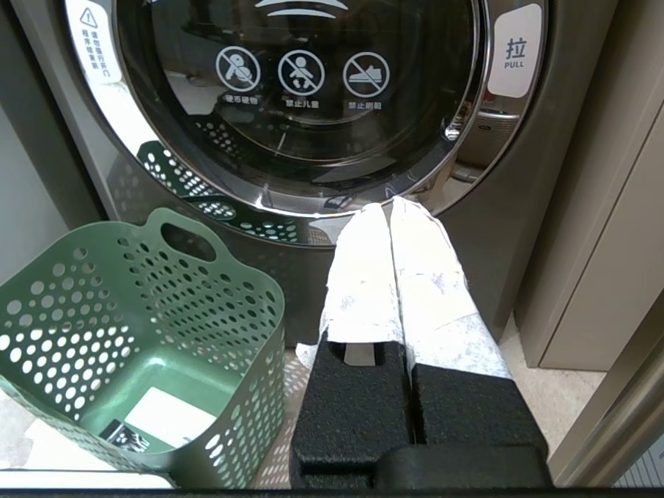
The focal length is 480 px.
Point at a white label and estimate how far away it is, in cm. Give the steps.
Location: (518, 26)
Edges: (511, 97), (521, 7)
Apparent size = √((521 - 511)² + (97 - 7)²) = 91 px
Actual size ≈ 9.4 cm
Distance = focal length × actual size / apparent size = 480 × 9.4 / 91 = 49.6 cm
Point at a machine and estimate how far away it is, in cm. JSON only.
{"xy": [280, 97], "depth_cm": 57.2}
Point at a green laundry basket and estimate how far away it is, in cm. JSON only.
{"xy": [124, 337], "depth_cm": 86.4}
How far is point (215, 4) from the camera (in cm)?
50.6
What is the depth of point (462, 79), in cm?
54.1
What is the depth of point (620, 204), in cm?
62.2
